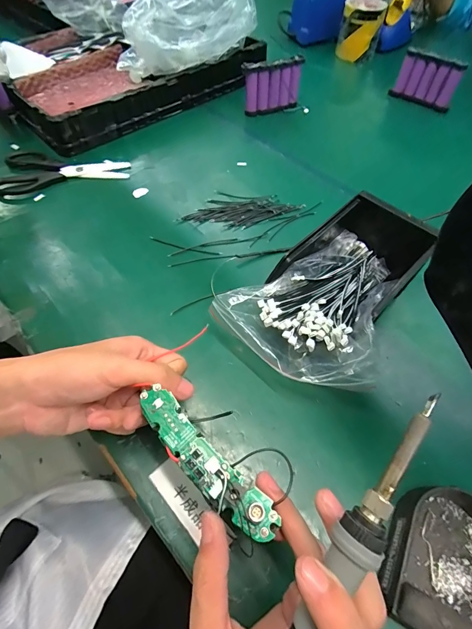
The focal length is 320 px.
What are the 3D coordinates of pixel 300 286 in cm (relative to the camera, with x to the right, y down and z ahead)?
(6.5, -2.8, 32.6)

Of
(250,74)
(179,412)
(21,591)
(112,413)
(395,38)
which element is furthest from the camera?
(395,38)

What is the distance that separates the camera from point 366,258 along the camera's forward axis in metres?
0.386

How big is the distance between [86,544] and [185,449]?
257 mm

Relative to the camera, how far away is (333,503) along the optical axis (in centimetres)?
16.8

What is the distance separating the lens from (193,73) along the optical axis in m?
0.603

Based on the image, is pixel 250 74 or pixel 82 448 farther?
pixel 82 448

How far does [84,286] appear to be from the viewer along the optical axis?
1.256 feet

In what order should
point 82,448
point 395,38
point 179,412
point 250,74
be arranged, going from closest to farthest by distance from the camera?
point 179,412 → point 250,74 → point 395,38 → point 82,448

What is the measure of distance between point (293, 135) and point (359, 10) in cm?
34.1

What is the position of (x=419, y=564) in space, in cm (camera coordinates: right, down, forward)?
(13.8, 18.7, 24.2)

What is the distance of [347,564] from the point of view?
0.468 ft

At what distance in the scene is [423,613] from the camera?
0.205 metres

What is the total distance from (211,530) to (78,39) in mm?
907

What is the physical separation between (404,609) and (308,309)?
0.218m

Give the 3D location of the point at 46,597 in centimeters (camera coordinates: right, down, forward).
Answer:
(-18.5, 27.5, 31.4)

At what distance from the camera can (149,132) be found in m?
0.592

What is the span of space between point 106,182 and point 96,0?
16.75 inches

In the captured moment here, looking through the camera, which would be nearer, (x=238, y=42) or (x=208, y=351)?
(x=208, y=351)

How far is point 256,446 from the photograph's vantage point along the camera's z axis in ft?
0.942

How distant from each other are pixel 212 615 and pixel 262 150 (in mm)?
595

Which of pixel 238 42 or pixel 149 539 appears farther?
pixel 238 42

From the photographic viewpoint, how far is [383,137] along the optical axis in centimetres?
65.2
